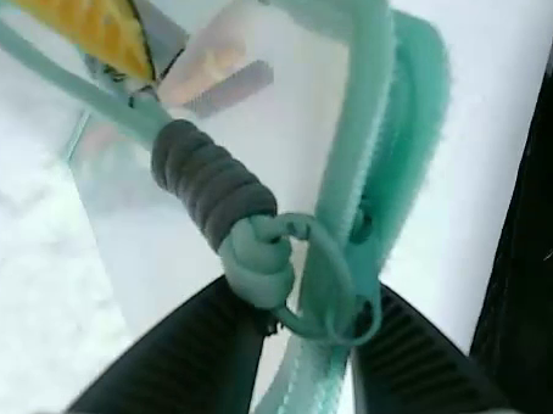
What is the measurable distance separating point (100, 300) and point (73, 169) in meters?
0.07

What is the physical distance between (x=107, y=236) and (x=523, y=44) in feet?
1.14

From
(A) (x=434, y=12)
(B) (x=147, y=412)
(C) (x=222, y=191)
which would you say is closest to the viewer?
(B) (x=147, y=412)

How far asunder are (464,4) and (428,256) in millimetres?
196

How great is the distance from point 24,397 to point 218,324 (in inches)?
9.40

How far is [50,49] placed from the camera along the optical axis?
260mm

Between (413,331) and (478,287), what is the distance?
416 millimetres

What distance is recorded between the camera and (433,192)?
41.9cm

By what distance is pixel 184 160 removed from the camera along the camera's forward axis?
127mm

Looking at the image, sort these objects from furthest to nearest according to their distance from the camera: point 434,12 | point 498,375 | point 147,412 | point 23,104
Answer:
point 498,375 → point 434,12 → point 23,104 → point 147,412

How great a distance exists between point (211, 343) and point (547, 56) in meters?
0.44

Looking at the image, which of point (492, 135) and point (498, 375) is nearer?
point (492, 135)

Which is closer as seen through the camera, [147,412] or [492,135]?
[147,412]

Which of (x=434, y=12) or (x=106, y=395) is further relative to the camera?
(x=434, y=12)

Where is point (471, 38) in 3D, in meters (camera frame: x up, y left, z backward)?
(0.126, -0.145, -0.394)

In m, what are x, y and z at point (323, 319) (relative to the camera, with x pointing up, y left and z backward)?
(-0.023, -0.009, -0.111)

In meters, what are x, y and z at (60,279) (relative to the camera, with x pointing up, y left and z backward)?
(-0.037, 0.109, -0.294)

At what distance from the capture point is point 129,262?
11.48 inches

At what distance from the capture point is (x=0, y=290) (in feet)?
0.92

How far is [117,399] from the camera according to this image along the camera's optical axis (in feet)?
0.29

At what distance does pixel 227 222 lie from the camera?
116 millimetres

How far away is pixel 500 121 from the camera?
0.44m

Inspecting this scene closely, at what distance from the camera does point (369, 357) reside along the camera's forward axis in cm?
10.2
